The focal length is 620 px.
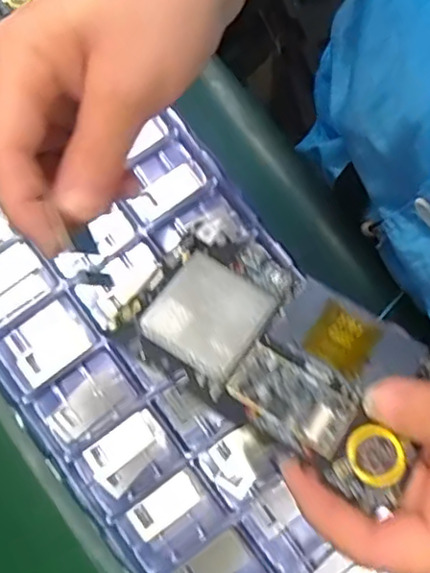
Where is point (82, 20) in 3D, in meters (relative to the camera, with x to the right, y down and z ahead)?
(-0.043, -0.087, 0.205)

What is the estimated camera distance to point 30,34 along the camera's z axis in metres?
0.21

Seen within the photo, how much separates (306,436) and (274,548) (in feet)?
0.66

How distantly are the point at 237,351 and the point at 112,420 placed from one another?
7.72 inches

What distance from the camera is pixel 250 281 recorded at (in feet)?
0.83

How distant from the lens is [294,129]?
89.3cm

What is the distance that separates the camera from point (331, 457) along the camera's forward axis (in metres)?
0.22

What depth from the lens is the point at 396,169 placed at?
1.011 ft

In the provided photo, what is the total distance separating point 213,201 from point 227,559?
0.777 ft

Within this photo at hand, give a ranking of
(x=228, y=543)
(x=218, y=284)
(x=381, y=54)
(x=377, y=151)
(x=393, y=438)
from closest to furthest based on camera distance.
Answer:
1. (x=393, y=438)
2. (x=218, y=284)
3. (x=381, y=54)
4. (x=377, y=151)
5. (x=228, y=543)

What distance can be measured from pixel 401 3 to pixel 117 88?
127 mm

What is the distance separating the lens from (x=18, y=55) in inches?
8.17

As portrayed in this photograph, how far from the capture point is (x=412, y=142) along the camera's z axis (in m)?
0.28

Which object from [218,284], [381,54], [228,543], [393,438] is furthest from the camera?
[228,543]

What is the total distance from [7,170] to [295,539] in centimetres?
29.9

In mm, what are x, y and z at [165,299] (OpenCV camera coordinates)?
(-19, 5, 248)

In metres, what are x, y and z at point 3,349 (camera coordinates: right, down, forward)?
(-0.139, 0.042, 0.419)

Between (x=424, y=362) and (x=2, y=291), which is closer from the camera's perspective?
(x=424, y=362)

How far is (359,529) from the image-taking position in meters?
0.21

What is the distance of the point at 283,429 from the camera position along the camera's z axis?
0.744ft

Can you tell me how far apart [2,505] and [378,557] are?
1.839 feet

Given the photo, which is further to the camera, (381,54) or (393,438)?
(381,54)
